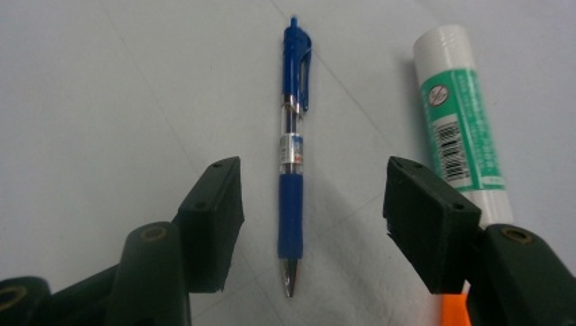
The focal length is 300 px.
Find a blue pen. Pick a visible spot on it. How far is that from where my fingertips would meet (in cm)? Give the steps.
Where the fingertips would meet: pixel (310, 179), depth ≈ 11.2 cm
Blue pen: pixel (296, 40), depth ≈ 16.4 cm
Forward = object depth - fingertip depth = 16.4 - 11.2 = 5.2 cm
Right of the fingertips ≈ -0.4 cm
Down from the fingertips ≈ -7.5 cm
Straight-line distance = √(forward² + right² + down²) = √(5.2² + (-0.4)² + (-7.5)²) = 9.1 cm
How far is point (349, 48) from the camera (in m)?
0.172
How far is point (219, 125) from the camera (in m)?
0.161
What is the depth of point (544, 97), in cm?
15.7
